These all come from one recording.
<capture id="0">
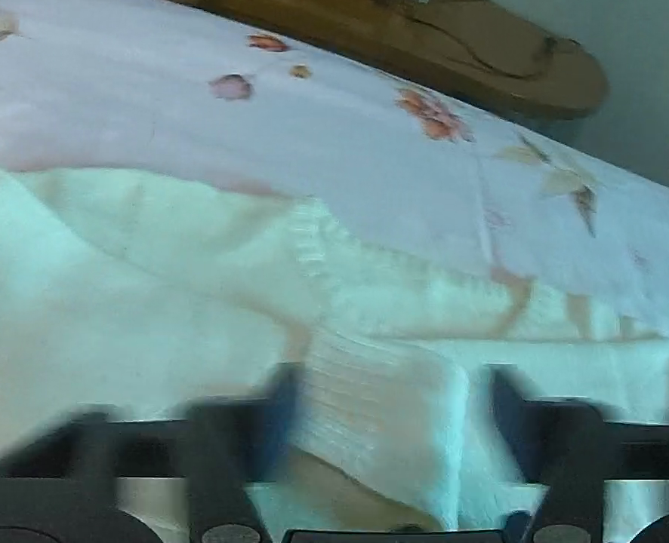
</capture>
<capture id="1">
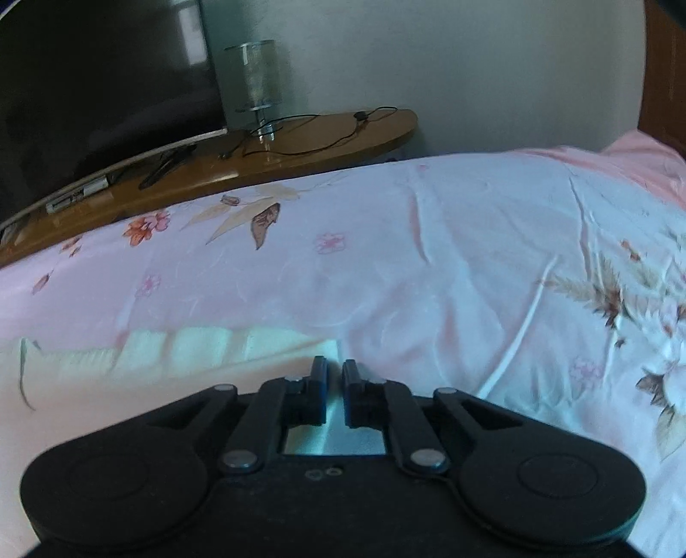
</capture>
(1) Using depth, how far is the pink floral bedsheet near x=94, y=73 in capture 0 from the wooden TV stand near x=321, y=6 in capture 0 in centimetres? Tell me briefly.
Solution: Somewhere around 47.0 centimeters.
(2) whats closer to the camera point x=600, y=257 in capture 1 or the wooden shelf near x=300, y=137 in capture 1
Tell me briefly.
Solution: Point x=600, y=257 in capture 1, it seems.
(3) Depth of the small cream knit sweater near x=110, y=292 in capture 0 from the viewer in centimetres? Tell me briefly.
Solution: 23.1 centimeters.
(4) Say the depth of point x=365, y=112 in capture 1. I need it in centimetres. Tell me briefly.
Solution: Roughly 83.4 centimeters from the viewpoint.
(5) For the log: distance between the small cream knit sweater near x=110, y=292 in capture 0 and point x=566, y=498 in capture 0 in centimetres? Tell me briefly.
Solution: Somewhere around 20.8 centimeters.
